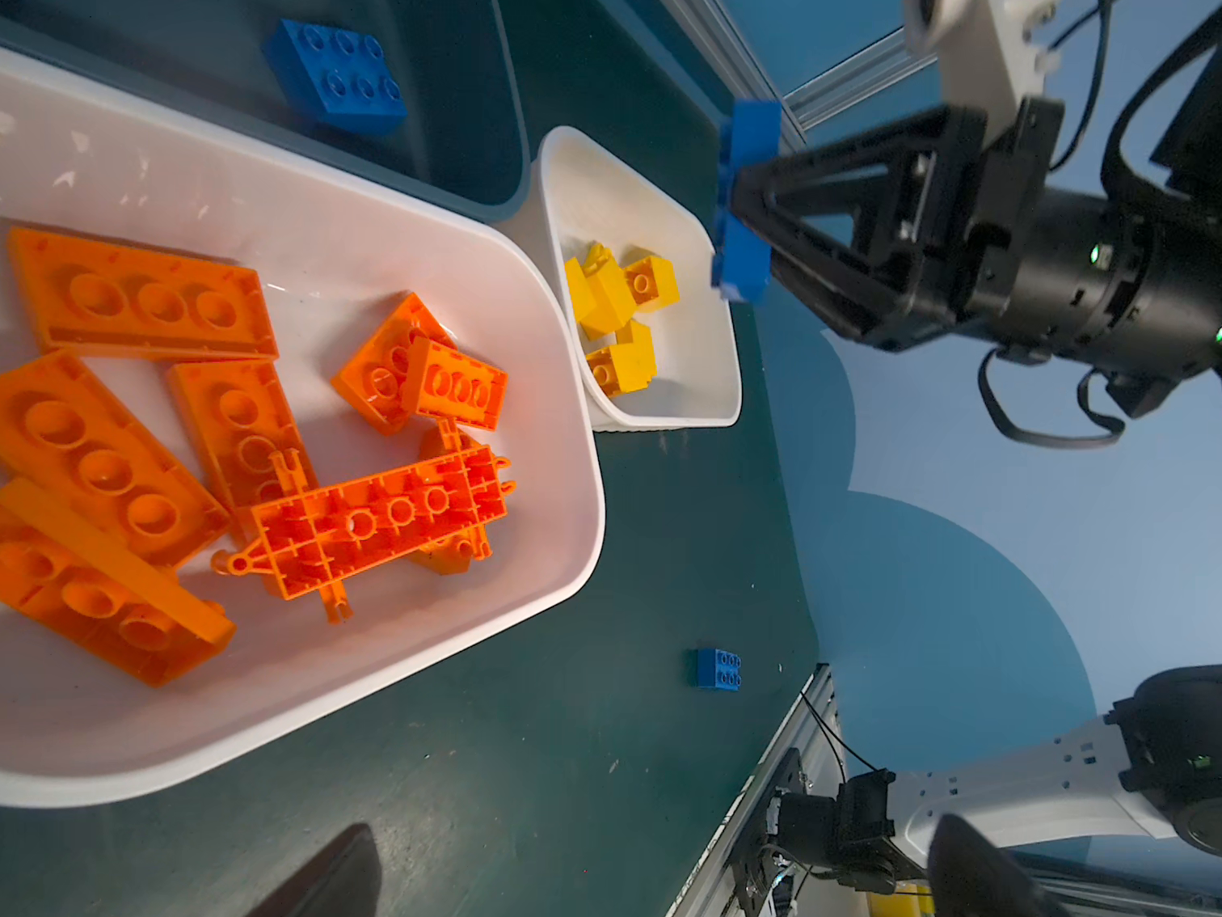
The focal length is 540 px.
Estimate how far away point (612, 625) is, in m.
0.40
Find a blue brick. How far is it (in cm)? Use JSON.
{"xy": [328, 63], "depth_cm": 23.2}
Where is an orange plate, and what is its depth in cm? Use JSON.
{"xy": [21, 548], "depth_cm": 14.7}
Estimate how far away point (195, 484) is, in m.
0.18
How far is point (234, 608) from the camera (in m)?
0.20
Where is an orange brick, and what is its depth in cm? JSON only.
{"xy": [112, 299], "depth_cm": 17.5}
